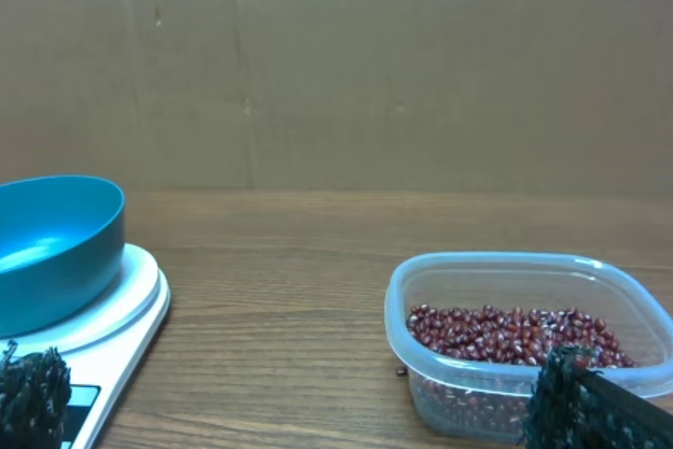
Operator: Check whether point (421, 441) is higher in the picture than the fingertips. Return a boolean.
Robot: False.
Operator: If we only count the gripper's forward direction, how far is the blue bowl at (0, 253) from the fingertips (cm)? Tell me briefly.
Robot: Looks like 28.8 cm.
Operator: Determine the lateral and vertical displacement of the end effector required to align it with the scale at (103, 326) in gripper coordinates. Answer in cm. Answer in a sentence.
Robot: The in-plane displacement from the gripper axis to the scale at (103, 326) amounts to 14.8 cm to the left and 15.4 cm down.
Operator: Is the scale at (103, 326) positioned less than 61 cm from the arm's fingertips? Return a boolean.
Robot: true
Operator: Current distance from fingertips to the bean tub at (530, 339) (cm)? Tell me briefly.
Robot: Looks like 25.8 cm.
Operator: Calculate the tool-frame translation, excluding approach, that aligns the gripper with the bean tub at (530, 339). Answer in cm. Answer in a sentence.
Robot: To center the bean tub at (530, 339) on the tool axis, the gripper moves 14.2 cm to the right and 13.3 cm down.
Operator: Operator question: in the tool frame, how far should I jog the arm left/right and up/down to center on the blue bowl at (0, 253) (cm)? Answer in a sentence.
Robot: Shift 27.0 cm to the left and 14.3 cm down.
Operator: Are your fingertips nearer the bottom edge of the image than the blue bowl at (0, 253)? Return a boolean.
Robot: True.
